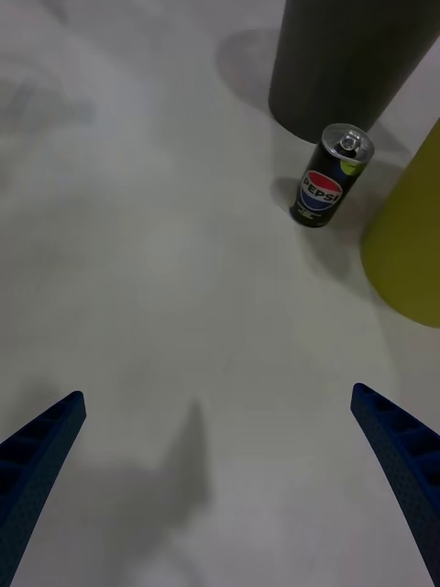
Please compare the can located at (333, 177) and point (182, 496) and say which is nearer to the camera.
point (182, 496)

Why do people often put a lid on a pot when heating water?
A lid keeps heat in, so the water boils faster.

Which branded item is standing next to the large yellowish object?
The Pepsi can

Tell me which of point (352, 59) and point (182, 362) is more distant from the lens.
point (352, 59)

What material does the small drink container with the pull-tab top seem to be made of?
Metal

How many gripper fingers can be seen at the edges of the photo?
Two

